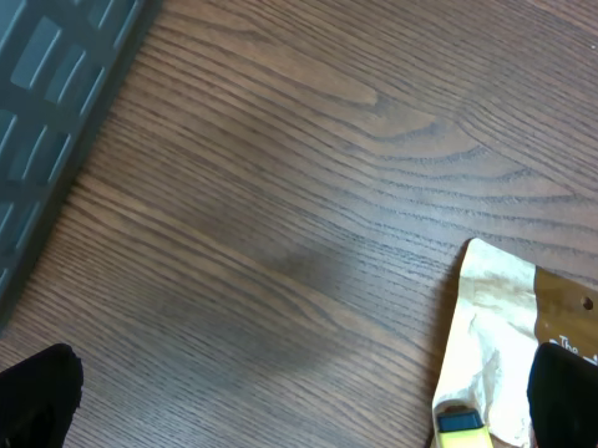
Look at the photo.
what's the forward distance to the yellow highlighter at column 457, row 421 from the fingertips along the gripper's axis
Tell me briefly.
Looks like 0.074 meters.
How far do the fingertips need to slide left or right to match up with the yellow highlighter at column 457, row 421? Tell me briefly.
Something like 0.085 meters to the right.
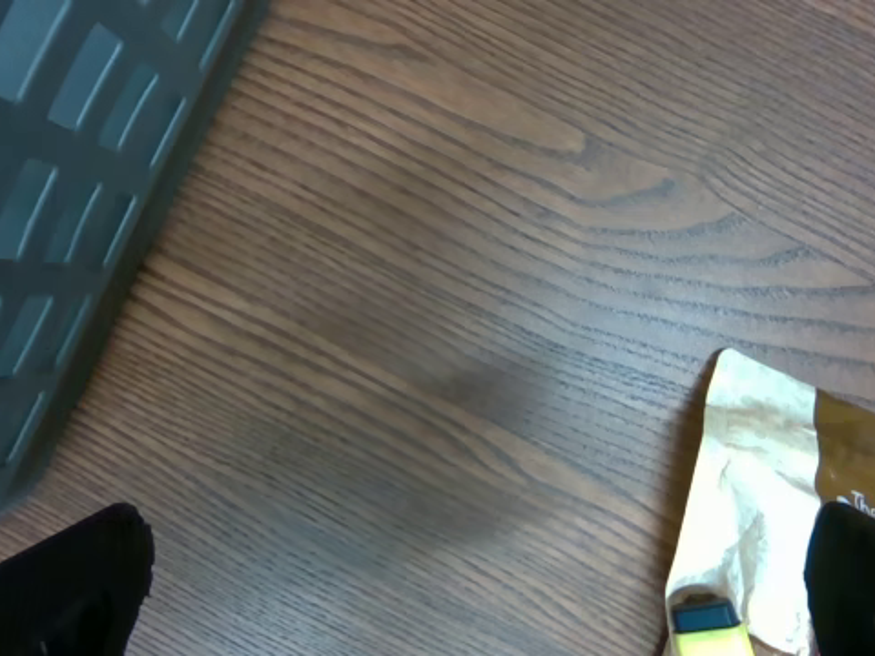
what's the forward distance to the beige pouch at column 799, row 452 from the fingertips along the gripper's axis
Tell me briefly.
Looks like 0.112 meters.
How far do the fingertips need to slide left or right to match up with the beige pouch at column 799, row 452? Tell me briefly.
Something like 0.128 meters to the right.
